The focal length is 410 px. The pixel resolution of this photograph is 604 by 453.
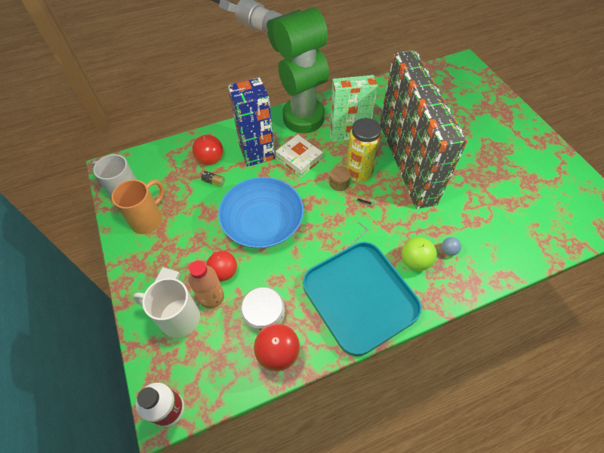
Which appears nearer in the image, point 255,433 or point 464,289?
point 464,289

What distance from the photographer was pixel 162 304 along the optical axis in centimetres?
80.9

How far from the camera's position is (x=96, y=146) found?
2.20 m

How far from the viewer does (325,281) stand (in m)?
0.86

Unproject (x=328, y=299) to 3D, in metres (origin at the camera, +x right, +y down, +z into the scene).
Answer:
(0.054, 0.147, 0.834)

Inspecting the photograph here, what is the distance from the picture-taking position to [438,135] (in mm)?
787

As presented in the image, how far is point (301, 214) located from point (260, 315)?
238 mm

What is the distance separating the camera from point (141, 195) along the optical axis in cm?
92.0

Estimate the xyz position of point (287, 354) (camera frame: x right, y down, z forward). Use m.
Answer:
(-0.025, 0.221, 0.712)

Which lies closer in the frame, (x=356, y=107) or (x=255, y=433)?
(x=356, y=107)

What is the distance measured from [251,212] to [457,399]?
3.679 feet

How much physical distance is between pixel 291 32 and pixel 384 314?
2.003ft

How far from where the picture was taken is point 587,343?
64.14 inches

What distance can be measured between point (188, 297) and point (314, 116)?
1.892 feet

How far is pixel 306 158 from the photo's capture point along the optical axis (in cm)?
100.1

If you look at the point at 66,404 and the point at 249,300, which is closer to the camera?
the point at 249,300

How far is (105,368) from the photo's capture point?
130.0cm
